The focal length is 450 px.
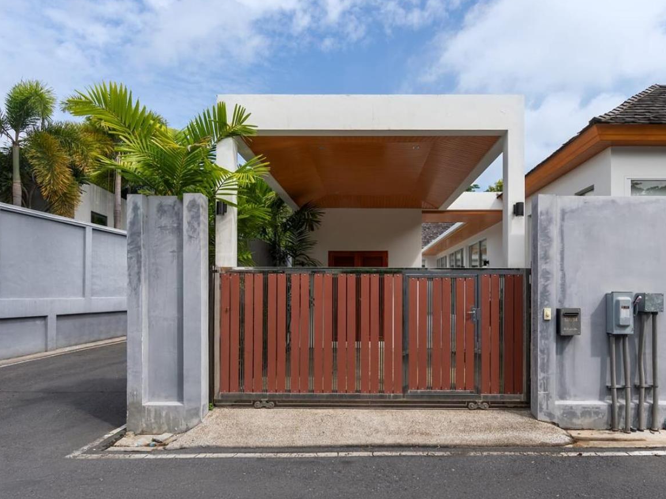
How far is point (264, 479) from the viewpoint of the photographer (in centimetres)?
389

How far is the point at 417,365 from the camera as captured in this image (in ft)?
17.7

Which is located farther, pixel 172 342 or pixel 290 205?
pixel 290 205

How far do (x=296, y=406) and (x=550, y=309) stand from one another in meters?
3.21

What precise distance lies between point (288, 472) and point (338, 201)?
353 inches

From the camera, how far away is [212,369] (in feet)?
18.2

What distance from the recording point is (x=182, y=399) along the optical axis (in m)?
5.11

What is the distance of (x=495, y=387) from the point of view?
209 inches

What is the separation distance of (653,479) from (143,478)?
4.36 metres

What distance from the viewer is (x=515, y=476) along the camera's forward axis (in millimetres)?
3722

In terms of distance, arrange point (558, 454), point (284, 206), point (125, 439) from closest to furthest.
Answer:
point (558, 454), point (125, 439), point (284, 206)

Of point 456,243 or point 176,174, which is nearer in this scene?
point 176,174

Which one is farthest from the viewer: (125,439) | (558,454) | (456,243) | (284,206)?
(456,243)

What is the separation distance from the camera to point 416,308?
5480 millimetres

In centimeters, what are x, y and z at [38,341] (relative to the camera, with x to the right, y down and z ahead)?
(-667, 209, 1082)

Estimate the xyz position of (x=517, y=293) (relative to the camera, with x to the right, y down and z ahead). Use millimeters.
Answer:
(2270, 537, 5316)

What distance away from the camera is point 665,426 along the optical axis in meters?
4.65

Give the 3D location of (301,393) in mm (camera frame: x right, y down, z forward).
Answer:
(-373, 1765, 5506)

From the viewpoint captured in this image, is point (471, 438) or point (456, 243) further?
point (456, 243)

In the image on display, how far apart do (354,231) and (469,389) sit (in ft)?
25.7

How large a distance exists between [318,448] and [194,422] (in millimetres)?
1494

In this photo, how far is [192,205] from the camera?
16.8 feet

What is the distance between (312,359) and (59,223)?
890cm
